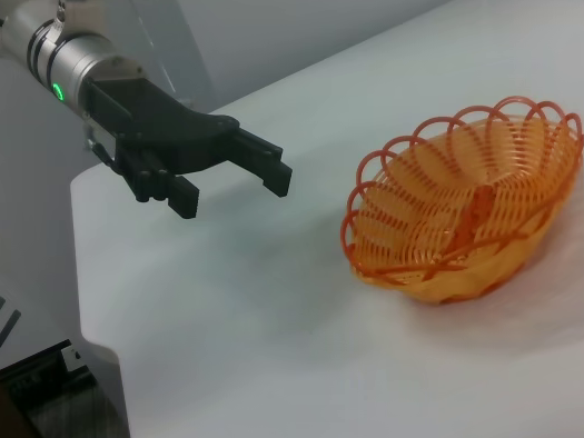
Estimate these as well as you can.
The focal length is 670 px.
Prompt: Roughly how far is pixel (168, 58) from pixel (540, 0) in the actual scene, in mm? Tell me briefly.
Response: Between pixel (168, 58) and pixel (540, 0), the distance is 558 mm.

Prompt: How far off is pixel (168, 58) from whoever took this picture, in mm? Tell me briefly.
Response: Looking through the camera, pixel (168, 58) is about 1063 mm away.

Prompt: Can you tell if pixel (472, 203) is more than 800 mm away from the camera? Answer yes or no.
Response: No

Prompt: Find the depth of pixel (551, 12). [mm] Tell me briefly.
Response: The range from the camera to pixel (551, 12) is 721 mm.

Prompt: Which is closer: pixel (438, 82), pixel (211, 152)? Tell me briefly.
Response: Weighing pixel (438, 82) against pixel (211, 152) for camera distance, the nearer is pixel (211, 152).

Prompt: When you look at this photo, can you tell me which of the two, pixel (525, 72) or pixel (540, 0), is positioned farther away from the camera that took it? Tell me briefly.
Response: From the camera's viewpoint, the farther of pixel (525, 72) and pixel (540, 0) is pixel (540, 0).

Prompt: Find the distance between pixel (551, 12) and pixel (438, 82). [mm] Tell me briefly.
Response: The actual distance between pixel (551, 12) and pixel (438, 82) is close to 166 mm.

